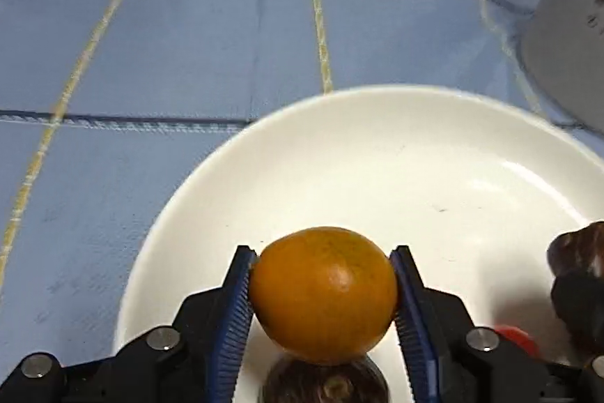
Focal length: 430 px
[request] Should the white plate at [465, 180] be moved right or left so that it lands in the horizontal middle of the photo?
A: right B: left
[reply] B: left
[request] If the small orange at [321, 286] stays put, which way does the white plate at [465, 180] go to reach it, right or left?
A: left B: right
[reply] A: left
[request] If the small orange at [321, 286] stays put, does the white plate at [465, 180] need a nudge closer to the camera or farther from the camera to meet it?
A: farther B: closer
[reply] B: closer
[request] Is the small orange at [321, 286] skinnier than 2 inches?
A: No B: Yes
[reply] B: Yes
